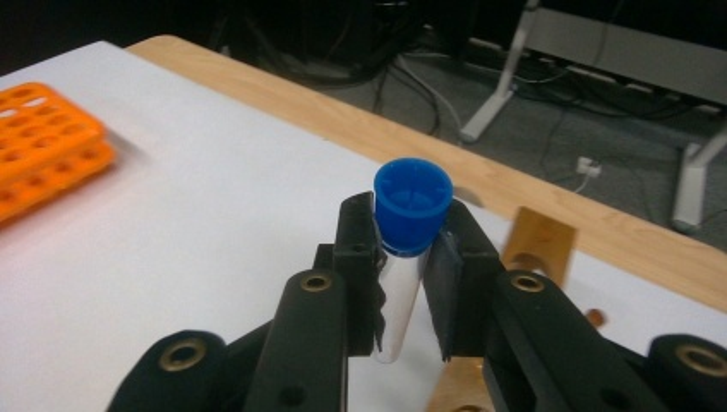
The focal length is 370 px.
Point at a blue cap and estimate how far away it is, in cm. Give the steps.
Pixel: (412, 184)
Endpoints: (413, 158), (413, 254)
Apparent size = 254 - 158 = 96 px
Physical size ≈ 2.2 cm
Distance from the camera = focal length * physical size / apparent size = 370 * 2.2 / 96 = 8.5 cm
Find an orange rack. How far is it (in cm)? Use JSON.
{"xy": [57, 150], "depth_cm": 30.3}
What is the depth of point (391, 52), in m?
1.821
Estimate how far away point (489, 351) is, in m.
0.076
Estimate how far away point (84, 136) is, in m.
0.317
